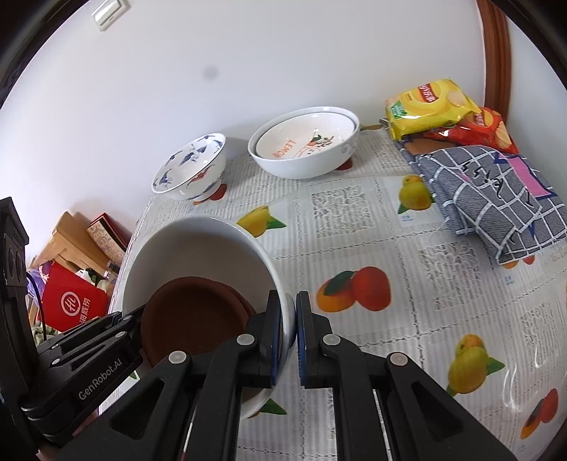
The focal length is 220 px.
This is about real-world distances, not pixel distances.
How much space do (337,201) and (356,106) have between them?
264mm

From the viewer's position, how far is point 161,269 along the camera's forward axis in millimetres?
137

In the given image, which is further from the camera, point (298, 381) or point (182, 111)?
point (182, 111)

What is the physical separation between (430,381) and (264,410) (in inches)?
7.84

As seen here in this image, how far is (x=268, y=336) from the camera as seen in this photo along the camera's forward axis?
0.079 metres

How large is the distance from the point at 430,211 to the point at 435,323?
0.153 m

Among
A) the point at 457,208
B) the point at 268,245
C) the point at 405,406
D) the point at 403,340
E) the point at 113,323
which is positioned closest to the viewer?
the point at 405,406

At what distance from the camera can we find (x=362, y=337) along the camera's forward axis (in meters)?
0.199

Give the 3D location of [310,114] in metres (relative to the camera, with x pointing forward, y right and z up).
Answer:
(0.388, 0.046, 0.259)

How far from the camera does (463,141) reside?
0.272m

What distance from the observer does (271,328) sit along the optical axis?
0.084 metres

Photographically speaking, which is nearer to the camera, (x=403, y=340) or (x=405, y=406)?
(x=405, y=406)

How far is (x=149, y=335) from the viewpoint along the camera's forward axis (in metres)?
0.102

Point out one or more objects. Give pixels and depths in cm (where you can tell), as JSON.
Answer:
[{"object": "yellow snack bag", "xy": [428, 106], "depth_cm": 26.6}, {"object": "tablecloth", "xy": [354, 248], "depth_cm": 25.9}, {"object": "folded checked cloth", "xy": [496, 192]}]

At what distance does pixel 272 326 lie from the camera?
0.085m

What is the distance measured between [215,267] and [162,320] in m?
0.052

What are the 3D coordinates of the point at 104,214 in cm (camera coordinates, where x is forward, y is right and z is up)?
(59.6, -69.0, 10.0)

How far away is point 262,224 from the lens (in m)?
0.321
